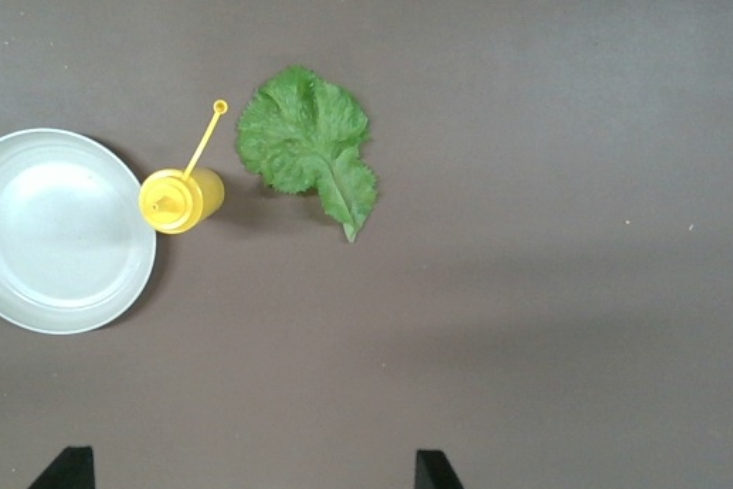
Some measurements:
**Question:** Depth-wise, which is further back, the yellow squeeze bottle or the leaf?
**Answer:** the leaf

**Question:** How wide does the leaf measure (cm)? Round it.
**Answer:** 14 cm

